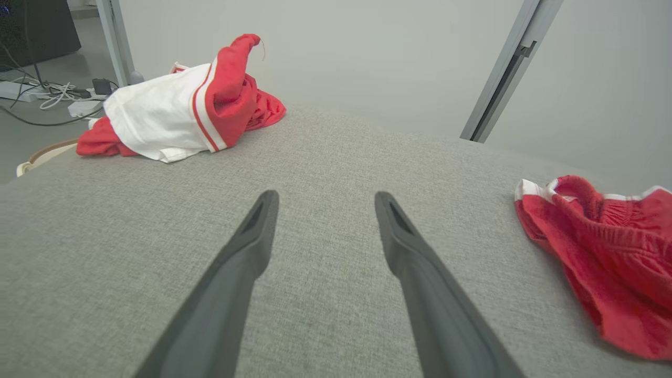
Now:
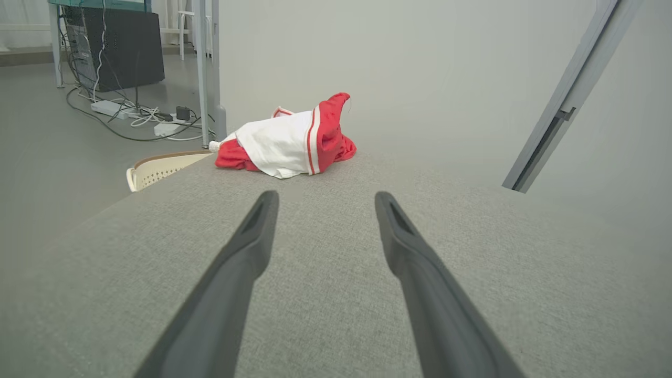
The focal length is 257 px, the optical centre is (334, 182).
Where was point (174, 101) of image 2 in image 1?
[97, 73]
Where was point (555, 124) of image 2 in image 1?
[515, 61]
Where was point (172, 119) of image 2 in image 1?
[90, 96]
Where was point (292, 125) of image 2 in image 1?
[178, 86]
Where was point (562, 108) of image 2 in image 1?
[522, 42]
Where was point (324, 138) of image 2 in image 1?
[220, 100]
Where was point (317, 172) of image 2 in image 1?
[222, 147]
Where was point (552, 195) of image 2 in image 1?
[512, 140]
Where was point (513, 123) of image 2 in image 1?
[471, 64]
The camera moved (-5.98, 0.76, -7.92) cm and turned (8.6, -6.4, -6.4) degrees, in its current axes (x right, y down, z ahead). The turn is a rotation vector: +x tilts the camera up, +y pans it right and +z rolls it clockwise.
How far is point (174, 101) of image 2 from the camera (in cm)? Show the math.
Match in image 1: (97, 73)
Lens distortion: too large to triangulate
Depth by eye ≈ 172.5 cm
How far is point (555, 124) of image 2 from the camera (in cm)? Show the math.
Match in image 1: (515, 61)
Lens distortion: too large to triangulate
Depth by eye ≈ 63.7 cm
